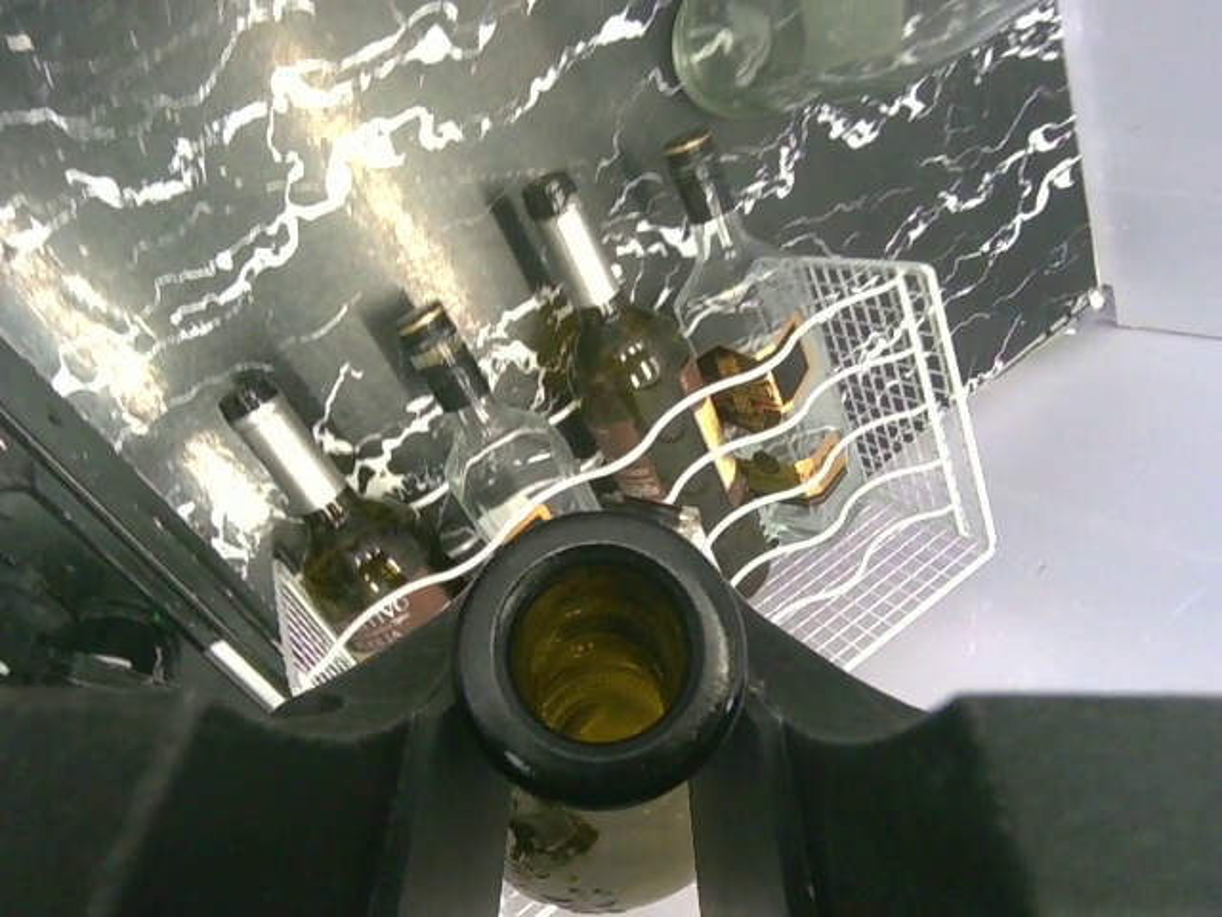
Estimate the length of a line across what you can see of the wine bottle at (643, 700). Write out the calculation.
Actual span ≈ 3.0 cm
Edge pixels: (481, 743), (745, 673)
Span in pixels = √((745 - 481)² + (743 - 673)²) = 273 px
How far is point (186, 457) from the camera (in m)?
0.398
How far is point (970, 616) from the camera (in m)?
0.507
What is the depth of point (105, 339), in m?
0.367
